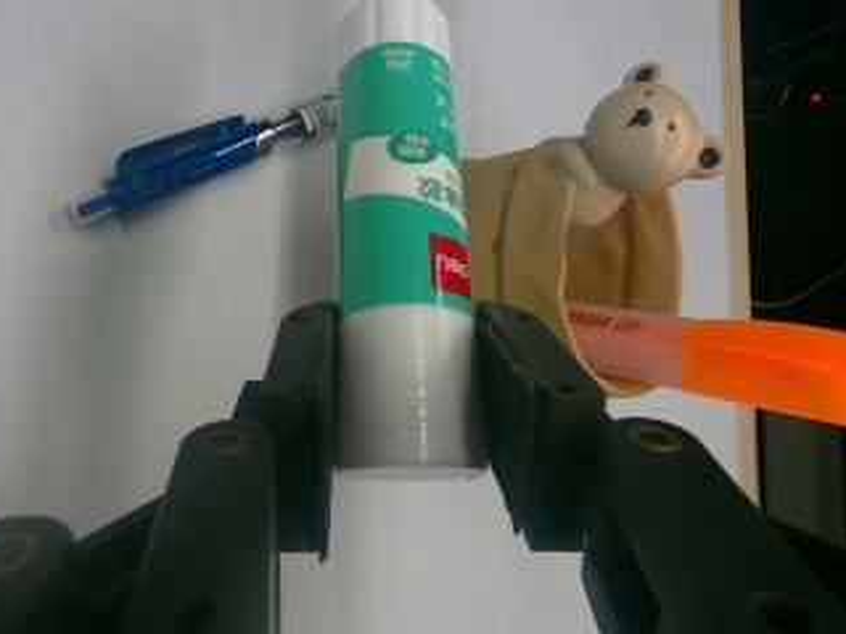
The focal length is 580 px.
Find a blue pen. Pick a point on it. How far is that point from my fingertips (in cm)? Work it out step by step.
Where the fingertips would meet: at (398, 349), depth ≈ 11.2 cm
Blue pen: at (178, 162), depth ≈ 15.6 cm
Forward = object depth - fingertip depth = 15.6 - 11.2 = 4.4 cm
Right of the fingertips ≈ -5.6 cm
Down from the fingertips ≈ -4.8 cm
Total distance = sqrt(forward^2 + right^2 + down^2) = sqrt(4.4^2 + (-5.6)^2 + (-4.8)^2) = 8.6 cm
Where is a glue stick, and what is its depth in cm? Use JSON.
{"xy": [405, 400], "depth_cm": 7.7}
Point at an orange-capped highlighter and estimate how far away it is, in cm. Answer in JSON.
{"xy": [791, 368], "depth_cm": 13.3}
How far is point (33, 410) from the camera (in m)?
0.139
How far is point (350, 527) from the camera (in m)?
0.193
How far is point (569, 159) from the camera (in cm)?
14.6
